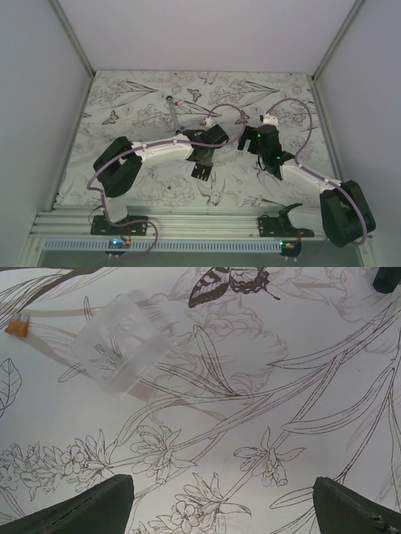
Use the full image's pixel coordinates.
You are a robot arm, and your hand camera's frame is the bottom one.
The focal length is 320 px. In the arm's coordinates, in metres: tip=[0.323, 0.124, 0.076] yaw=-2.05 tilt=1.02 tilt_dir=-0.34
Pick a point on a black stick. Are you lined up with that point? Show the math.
Black stick: pixel (392, 269)
Where the gripper would land, going straight down: (242, 484)
Gap right in the image: about 0.099 m
Gap up in the image: about 0.129 m
Image right, in the arm's axes = (cos(yaw), sin(yaw)) = (cos(-2.05), sin(-2.05)) = (-0.461, -0.887)
Image up, in the arm's axes = (-sin(yaw), cos(yaw)) = (0.887, -0.461)
Move = gap right * image right + gap up * image up = 0.099 * (-0.461, -0.887) + 0.129 * (0.887, -0.461) = (0.069, -0.147) m
New position = tip + move = (0.323, 0.124) + (0.069, -0.147) = (0.392, -0.023) m
Distance to move = sqrt(0.069^2 + (-0.147)^2) = 0.162 m
Lined up (within 0.02 m)? 0.162 >= 0.02, so no
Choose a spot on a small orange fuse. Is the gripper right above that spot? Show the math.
Small orange fuse: pixel (18, 327)
Where the gripper would land, going straight down: (242, 484)
Gap right in the image: about -0.191 m
Gap up in the image: about 0.133 m
Image right, in the arm's axes = (cos(yaw), sin(yaw)) = (cos(-2.05), sin(-2.05)) = (-0.461, -0.887)
Image up, in the arm's axes = (-sin(yaw), cos(yaw)) = (0.887, -0.461)
Move = gap right * image right + gap up * image up = -0.191 * (-0.461, -0.887) + 0.133 * (0.887, -0.461) = (0.206, 0.108) m
New position = tip + move = (0.323, 0.124) + (0.206, 0.108) = (0.529, 0.232) m
Distance to move = sqrt(0.206^2 + 0.108^2) = 0.233 m
Lined up (within 0.02 m)? 0.233 >= 0.02, so no
